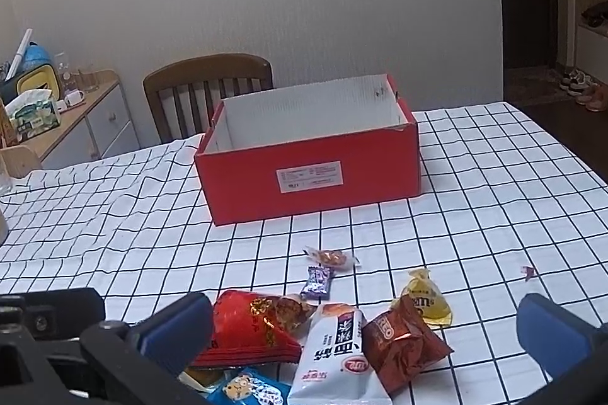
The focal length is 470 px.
Operator: Should a centred tool travel away from or towards the right side of the frame to grab the brown packet at pixel (399,342)? Return JSON.
Robot: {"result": "towards"}
Operator: To find the blue cookie packet at pixel (252,397) in the image after spotting the brown packet at pixel (399,342), should I look left or right? Return JSON.
Robot: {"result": "left"}
